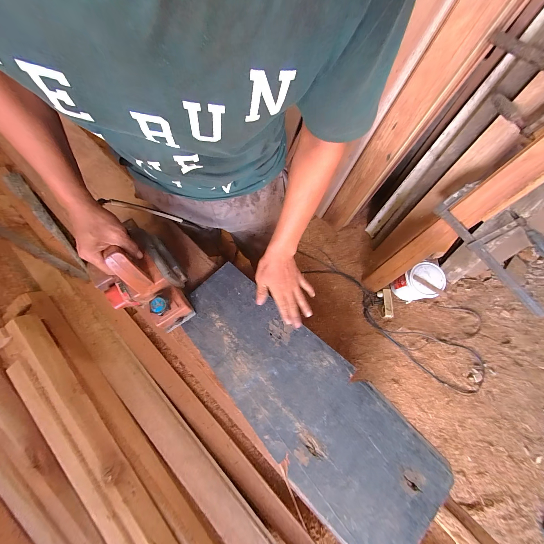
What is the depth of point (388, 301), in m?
1.237
